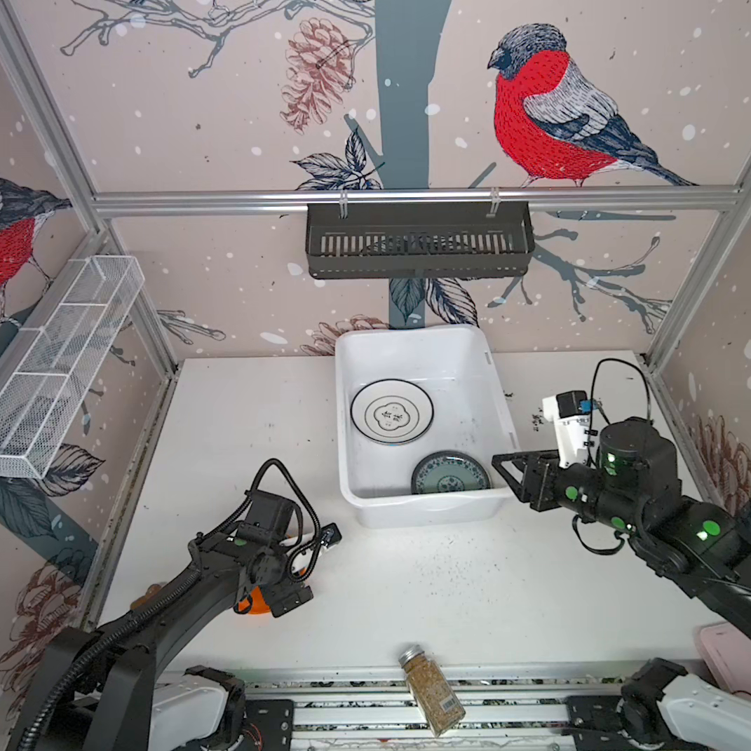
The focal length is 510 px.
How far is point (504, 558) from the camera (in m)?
0.916
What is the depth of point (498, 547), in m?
0.941
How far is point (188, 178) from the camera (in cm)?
92.4
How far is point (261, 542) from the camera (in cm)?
69.4
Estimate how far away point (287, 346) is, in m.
1.248
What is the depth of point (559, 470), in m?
0.616
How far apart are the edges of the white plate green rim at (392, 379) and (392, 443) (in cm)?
16.1
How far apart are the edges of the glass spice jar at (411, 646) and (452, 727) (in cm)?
11.7
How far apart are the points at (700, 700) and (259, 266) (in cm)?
102.9
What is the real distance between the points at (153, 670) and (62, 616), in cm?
59.2
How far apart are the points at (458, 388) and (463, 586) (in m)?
0.458
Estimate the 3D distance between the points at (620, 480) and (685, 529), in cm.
7.2
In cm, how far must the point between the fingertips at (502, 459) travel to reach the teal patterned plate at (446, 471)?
31.9
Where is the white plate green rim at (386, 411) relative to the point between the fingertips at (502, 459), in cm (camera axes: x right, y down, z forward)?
-16.2, -6.2, 40.3
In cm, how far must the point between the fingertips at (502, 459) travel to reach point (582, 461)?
11.3
